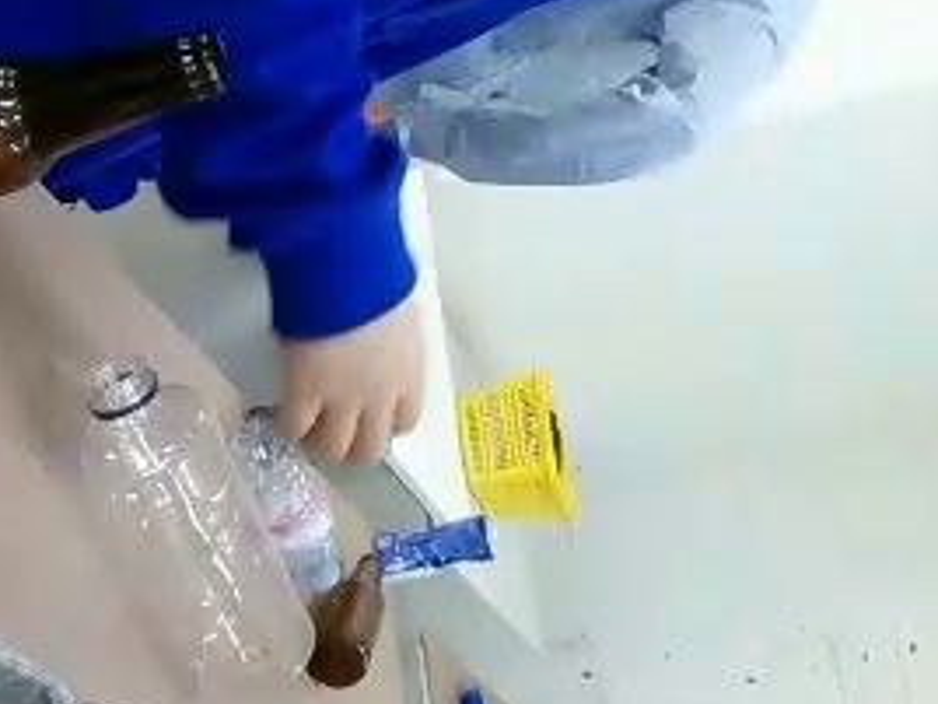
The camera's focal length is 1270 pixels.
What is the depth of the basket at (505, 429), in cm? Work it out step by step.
Physical size ≈ 26.4 cm
Edge pixels: (500, 390), (529, 520)
Size in pixels = √((529 - 500)² + (520 - 390)²) = 133 px
Distance = focal length × physical size / size in pixels = 1270 × 26.4 / 133 = 252.1 cm
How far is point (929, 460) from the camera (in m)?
3.760
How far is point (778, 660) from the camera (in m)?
3.779
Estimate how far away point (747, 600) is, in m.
3.862
